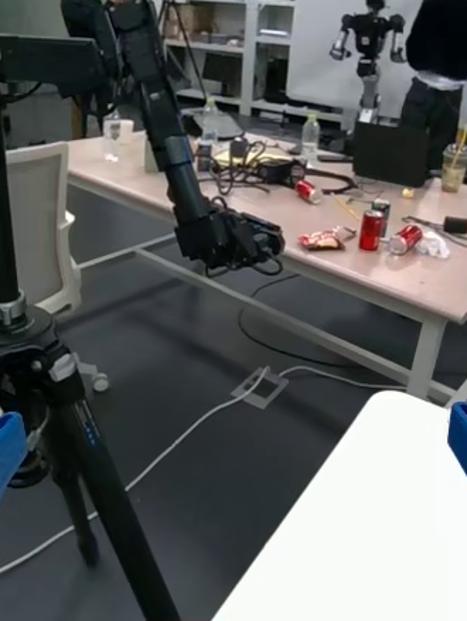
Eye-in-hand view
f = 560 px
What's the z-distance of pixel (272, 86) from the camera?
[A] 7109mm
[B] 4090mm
[A]

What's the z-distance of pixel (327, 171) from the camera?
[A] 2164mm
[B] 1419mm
[A]

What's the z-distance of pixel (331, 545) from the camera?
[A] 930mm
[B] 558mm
[B]

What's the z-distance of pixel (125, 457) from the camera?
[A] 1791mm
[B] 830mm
[A]

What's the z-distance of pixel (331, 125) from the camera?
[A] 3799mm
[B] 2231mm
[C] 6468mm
[C]

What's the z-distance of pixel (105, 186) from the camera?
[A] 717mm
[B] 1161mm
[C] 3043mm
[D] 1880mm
[D]

